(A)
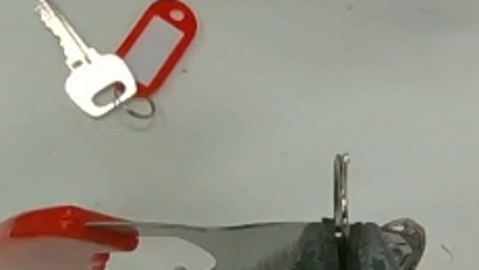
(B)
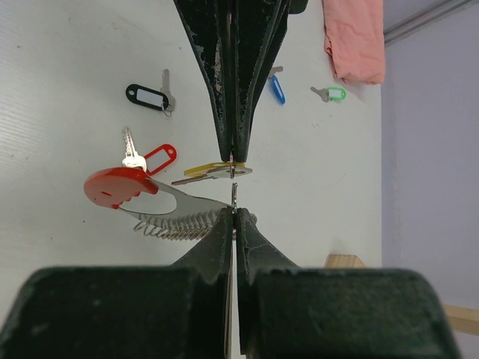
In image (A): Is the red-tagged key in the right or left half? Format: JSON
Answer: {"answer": "left"}
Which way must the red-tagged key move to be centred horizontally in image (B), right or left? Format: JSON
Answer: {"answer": "right"}
